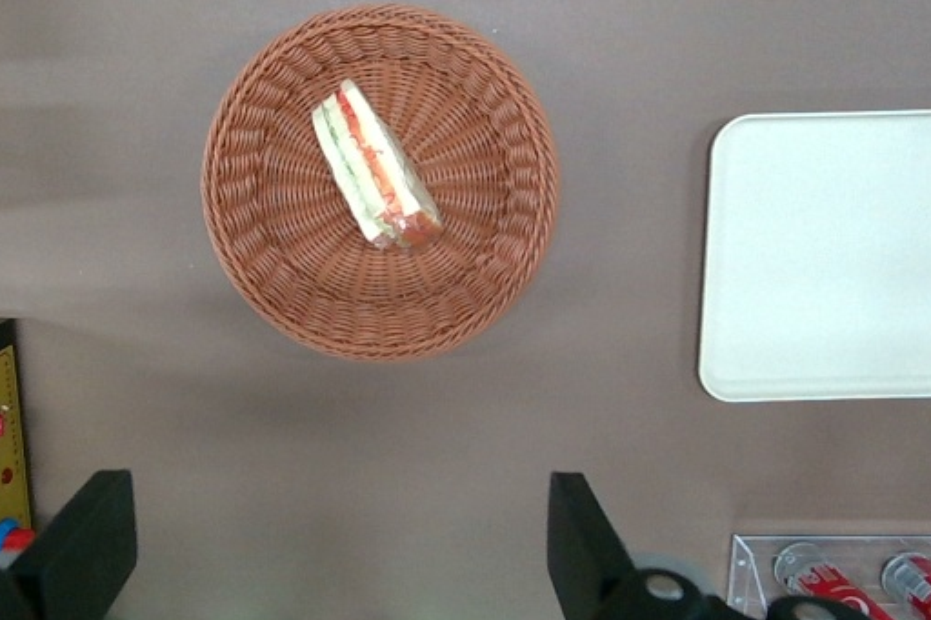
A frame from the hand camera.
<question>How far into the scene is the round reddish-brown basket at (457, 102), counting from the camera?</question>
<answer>60.7 centimeters.</answer>
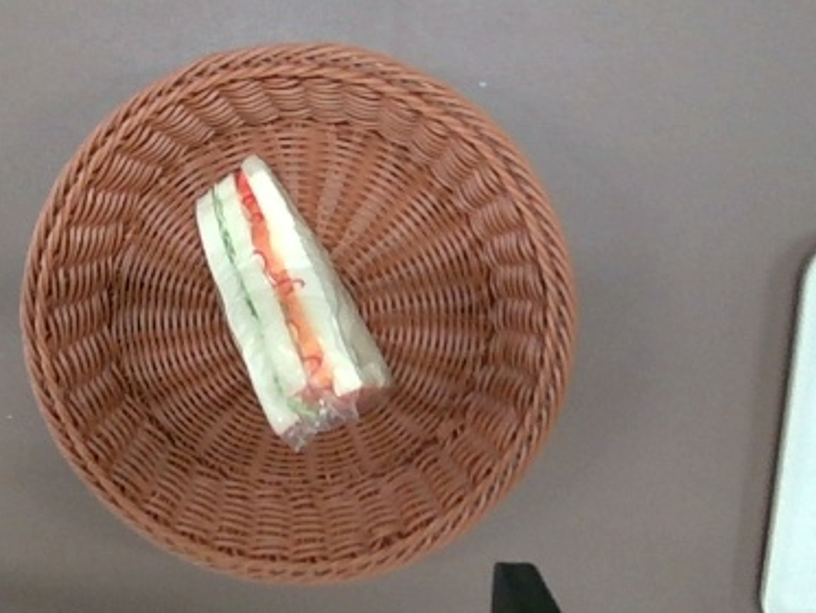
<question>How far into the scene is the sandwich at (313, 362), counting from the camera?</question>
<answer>38.4 centimeters.</answer>
